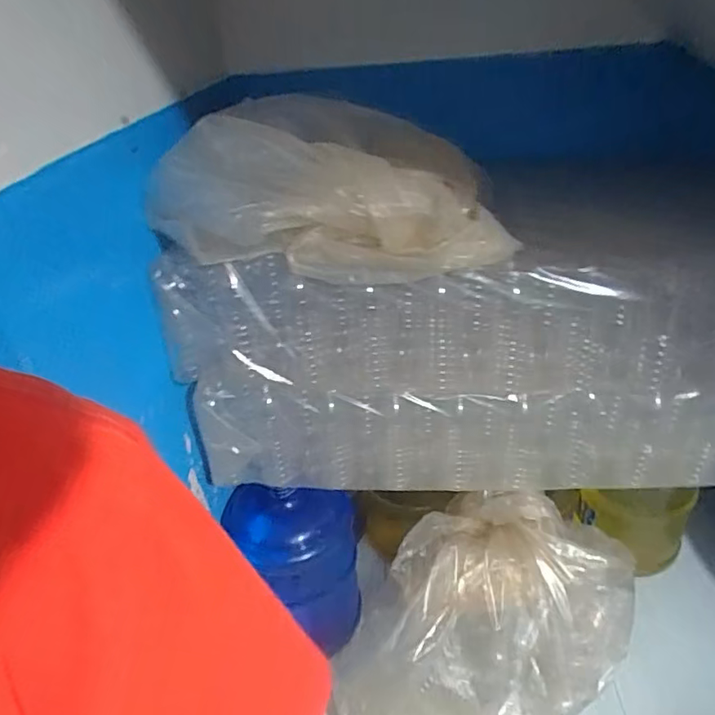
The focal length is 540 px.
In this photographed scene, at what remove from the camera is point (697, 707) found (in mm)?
1068

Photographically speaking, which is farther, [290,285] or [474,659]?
[474,659]

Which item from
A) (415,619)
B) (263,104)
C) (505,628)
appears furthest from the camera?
(505,628)

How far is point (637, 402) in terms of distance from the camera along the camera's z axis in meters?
0.866

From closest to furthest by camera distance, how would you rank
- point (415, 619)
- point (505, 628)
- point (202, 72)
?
point (415, 619) < point (505, 628) < point (202, 72)

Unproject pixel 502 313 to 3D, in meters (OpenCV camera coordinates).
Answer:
(0.215, -0.066, 0.804)

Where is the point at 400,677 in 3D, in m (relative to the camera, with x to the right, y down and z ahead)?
(0.079, 0.591, 0.999)

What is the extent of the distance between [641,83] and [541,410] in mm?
615

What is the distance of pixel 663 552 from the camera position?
4.124 feet

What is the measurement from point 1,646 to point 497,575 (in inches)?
36.97

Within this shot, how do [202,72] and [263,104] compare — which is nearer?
[263,104]

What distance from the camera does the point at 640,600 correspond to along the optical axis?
1.213 m

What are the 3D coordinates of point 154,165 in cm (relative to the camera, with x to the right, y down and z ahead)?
(-27.9, -26.4, 74.5)

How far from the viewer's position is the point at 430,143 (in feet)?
2.651

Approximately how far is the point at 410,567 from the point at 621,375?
0.509 m

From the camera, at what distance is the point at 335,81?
105.7cm

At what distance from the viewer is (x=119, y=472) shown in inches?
7.82

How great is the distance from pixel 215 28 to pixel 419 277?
758 mm

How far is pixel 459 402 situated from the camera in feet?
2.838

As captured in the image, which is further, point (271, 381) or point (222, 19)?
point (222, 19)

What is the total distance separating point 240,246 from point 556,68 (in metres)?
0.659

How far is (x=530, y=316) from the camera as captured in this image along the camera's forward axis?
807 millimetres

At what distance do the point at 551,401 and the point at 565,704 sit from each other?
22.26 inches
